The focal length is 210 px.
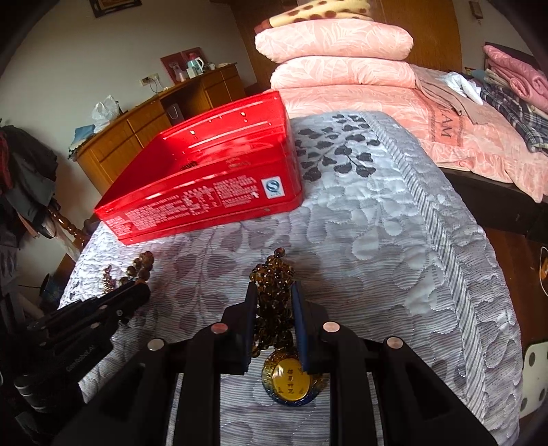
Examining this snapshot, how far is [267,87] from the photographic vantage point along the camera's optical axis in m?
3.346

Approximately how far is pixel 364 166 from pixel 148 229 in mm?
254

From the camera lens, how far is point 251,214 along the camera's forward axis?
0.197 metres

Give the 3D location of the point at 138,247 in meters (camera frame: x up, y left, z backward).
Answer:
(-0.017, 0.172, -0.227)

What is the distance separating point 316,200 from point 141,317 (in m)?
0.201

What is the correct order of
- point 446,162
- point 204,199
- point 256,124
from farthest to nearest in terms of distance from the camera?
point 446,162 → point 256,124 → point 204,199

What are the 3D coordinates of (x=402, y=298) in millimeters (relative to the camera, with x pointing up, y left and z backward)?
(-42, -84, -114)

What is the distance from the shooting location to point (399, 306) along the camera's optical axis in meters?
0.113

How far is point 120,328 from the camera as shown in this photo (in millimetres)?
153

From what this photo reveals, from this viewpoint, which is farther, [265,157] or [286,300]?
[265,157]

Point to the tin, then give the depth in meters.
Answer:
[206,172], 0.160 meters

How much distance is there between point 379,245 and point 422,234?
4.1 cm

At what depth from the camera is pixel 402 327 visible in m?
0.103

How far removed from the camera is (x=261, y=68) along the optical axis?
3071 mm

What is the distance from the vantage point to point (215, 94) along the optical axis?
6.459 ft

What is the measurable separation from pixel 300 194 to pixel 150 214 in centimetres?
15.3

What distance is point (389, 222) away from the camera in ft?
0.510

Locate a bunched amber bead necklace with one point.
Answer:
(272,274)

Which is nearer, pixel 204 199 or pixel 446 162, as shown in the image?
pixel 204 199
